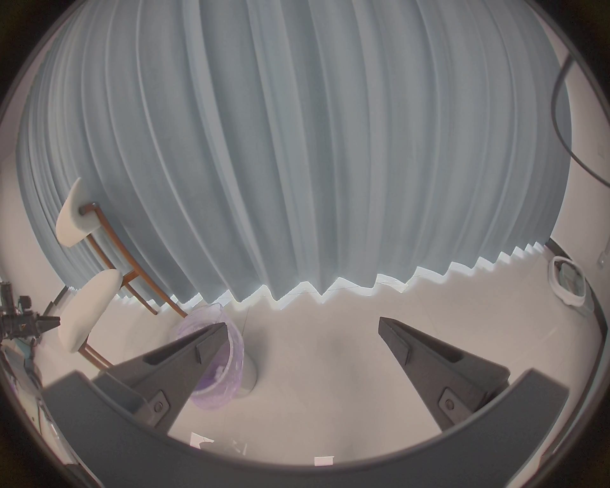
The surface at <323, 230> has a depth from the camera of 56.4 cm.
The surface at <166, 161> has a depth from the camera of 38.4 cm.
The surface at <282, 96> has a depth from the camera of 33.3 cm.
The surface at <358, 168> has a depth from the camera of 43.6 cm.
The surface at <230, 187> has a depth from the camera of 46.6 cm.
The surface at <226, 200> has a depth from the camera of 53.3 cm.
